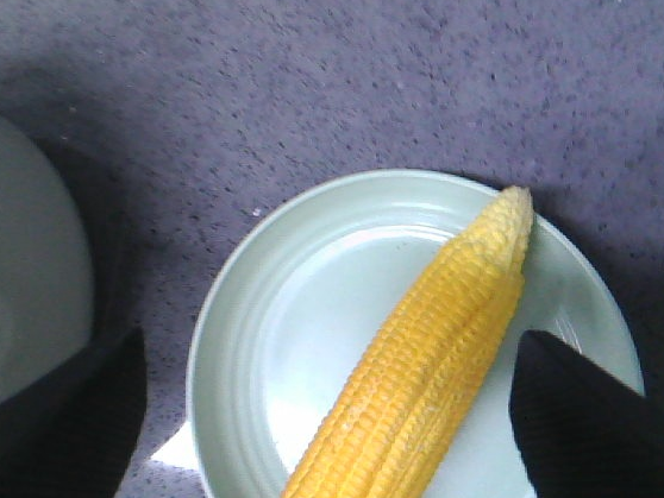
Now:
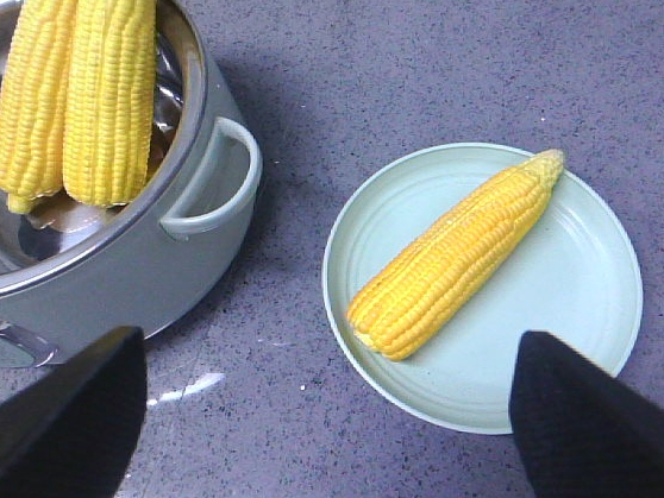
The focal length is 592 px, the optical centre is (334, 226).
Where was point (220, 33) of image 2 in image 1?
[32, 18]
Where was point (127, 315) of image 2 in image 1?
out of view
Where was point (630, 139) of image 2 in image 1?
[631, 109]
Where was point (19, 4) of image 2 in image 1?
out of view
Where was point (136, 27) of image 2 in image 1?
out of view
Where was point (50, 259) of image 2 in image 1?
out of view
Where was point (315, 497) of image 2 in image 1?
out of view
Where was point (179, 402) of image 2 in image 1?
out of view
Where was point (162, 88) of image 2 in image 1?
out of view
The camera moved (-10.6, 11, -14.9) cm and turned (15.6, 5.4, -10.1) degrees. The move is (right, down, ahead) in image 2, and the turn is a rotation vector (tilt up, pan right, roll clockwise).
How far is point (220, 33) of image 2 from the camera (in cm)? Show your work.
Match in image 1: (32, 18)
Lens distortion: small
Corrected for the turn = (32, 18) rotated by (-15.6, -5.4, 10.1) degrees = (9, 128)
Disparity in x = 9 - 220 = -211 px
Pixels from centre = 9 - 334 = -325 px
Depth = (focal length · move right - pixels from centre · move ahead) / disparity = (592 · (-10.6) - (-325) · (-14.9)) / (-211) = (-6275.2 - 4842.5) / (-211) = -11117.7 / (-211) = 52.7 cm
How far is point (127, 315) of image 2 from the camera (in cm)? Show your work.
Match in image 1: out of view, so can't triangulate
Depth ≈ 34.7 cm
